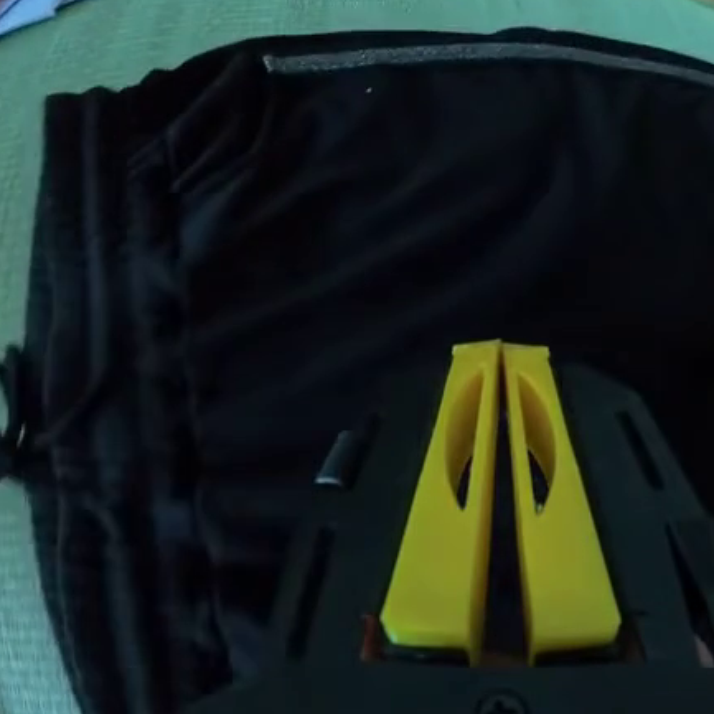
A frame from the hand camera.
### Give the pixel coordinates of the black pants.
(447, 220)

### Is the camera closer to point (183, 516) than to point (271, 203)?
yes

### I'm trying to tell which is farther from the camera, point (614, 615) or point (465, 45).
point (465, 45)

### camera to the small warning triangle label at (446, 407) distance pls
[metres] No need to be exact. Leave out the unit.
small warning triangle label not visible

